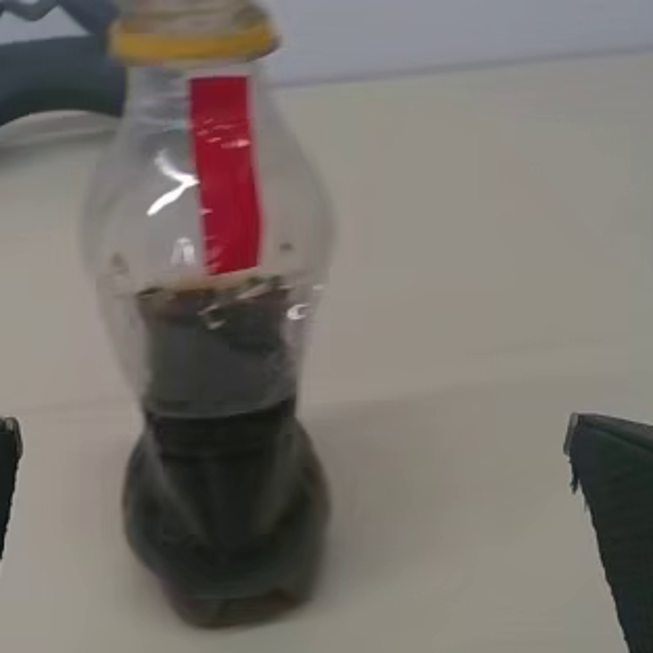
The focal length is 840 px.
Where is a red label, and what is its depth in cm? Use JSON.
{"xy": [222, 128], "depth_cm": 14.5}
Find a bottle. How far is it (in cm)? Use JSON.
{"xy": [209, 211], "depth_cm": 14.9}
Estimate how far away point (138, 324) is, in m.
0.169
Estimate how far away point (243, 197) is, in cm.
14.8
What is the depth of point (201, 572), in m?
0.200
